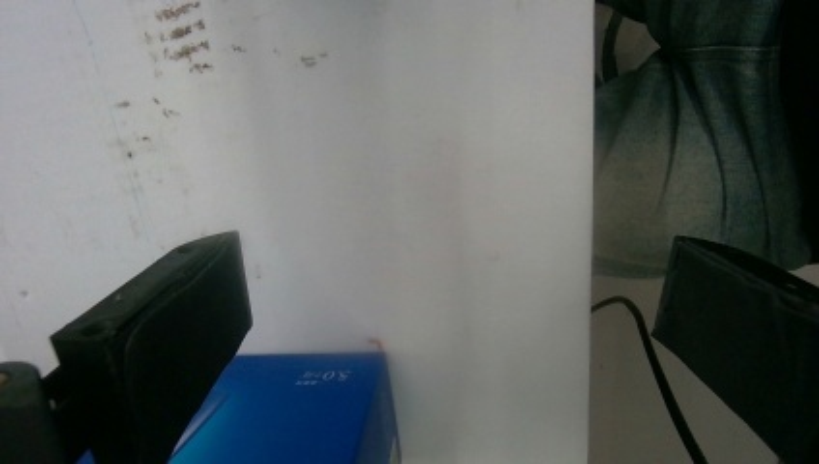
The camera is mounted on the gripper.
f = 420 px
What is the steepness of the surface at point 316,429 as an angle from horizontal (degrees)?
89°
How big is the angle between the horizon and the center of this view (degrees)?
73°
